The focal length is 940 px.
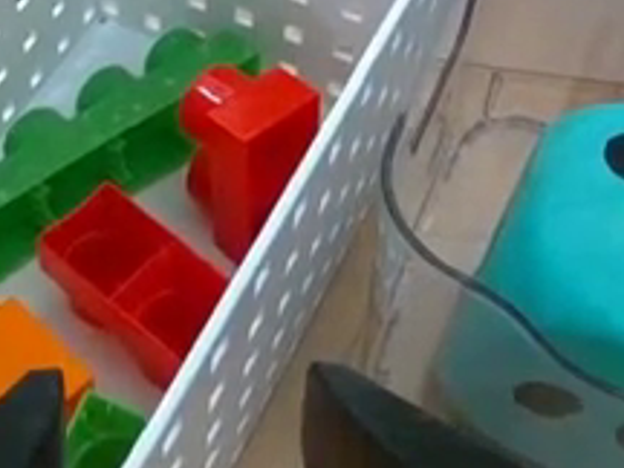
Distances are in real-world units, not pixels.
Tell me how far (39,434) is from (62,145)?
0.243 m

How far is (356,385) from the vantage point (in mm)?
101

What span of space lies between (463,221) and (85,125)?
0.140 m

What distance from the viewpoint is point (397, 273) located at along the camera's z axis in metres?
0.336

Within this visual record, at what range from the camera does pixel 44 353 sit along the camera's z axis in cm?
26.4

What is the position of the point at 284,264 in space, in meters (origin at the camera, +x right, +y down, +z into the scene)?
(-0.008, 0.007, 0.227)

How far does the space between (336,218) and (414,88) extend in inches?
2.03

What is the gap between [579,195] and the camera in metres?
0.259

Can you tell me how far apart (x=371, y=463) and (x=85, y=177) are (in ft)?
0.801

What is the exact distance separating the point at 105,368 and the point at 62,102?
11.9 centimetres

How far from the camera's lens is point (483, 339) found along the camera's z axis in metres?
0.265

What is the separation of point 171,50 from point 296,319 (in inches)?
4.96

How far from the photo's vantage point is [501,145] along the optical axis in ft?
1.243

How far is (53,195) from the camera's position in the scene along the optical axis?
1.002 feet

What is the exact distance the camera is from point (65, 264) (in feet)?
0.907

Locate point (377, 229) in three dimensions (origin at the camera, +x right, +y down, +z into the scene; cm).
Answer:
(2.1, -0.1, 34.6)

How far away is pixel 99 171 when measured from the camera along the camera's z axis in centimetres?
31.6

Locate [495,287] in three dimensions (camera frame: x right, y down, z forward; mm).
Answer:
(45, 14, 258)
